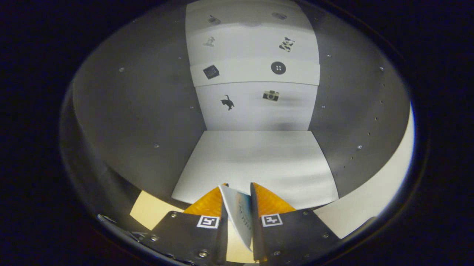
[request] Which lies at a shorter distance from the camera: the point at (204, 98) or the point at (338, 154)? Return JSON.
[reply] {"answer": "point at (338, 154)"}
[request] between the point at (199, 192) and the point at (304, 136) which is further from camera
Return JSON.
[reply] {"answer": "point at (304, 136)"}
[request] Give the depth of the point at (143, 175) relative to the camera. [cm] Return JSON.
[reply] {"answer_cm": 14.3}
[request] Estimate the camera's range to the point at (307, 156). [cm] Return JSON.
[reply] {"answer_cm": 26.2}
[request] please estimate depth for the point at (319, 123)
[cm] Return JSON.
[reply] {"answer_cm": 28.2}
